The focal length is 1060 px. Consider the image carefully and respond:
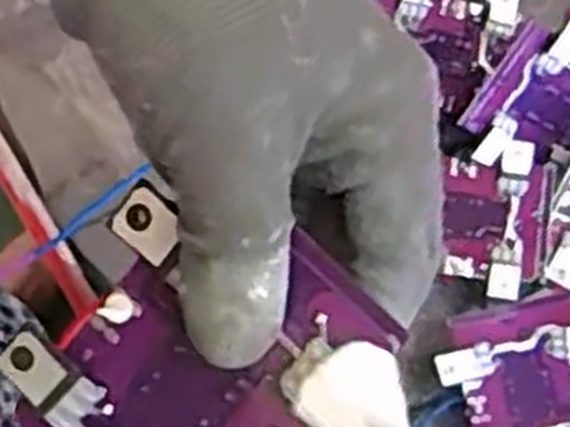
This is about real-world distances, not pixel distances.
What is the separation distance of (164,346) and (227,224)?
0.167 ft

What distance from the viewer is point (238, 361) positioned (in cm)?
25.5

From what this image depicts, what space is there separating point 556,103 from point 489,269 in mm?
98

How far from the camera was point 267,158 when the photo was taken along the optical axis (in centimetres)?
23.9

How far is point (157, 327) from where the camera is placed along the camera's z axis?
27.4cm

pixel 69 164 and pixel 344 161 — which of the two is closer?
pixel 344 161

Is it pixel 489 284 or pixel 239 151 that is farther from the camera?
pixel 489 284

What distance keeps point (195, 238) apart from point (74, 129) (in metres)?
0.407

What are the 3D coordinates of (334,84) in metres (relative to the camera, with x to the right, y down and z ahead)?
(0.011, -0.029, 0.246)

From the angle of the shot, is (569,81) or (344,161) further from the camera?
(569,81)

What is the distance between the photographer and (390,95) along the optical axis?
251 mm

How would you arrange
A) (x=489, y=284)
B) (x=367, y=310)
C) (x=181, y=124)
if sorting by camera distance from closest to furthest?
(x=181, y=124) → (x=367, y=310) → (x=489, y=284)

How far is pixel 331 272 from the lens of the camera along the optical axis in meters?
0.261

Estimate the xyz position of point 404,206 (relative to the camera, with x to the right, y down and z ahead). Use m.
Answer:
(0.028, -0.002, 0.255)

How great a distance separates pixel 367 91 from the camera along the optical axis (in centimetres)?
25.0

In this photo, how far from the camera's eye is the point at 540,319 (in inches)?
21.51

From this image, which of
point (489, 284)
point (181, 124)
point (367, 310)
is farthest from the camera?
point (489, 284)

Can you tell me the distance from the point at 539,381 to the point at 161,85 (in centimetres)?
37.3

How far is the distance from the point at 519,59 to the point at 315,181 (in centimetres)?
35.0

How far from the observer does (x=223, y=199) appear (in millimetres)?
237

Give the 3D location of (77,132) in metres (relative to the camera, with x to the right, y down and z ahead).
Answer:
(-0.123, -0.048, 0.629)

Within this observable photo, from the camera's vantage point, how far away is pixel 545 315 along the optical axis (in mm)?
546

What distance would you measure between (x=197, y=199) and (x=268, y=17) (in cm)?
4.3
